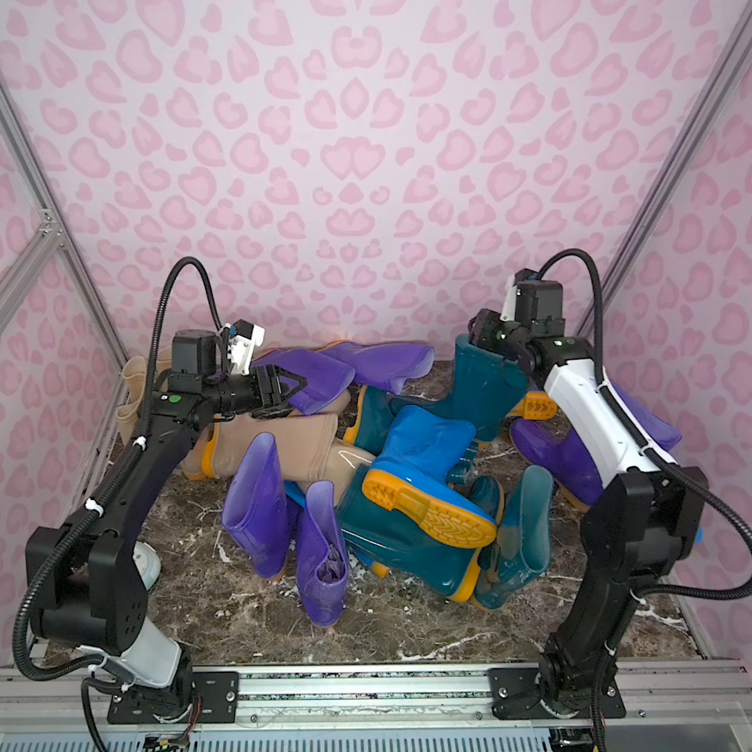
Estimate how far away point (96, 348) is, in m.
1.162
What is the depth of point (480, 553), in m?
0.837
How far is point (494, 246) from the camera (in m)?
1.033
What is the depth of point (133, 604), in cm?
47.4
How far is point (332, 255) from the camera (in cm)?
104.6
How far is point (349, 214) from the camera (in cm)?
97.7
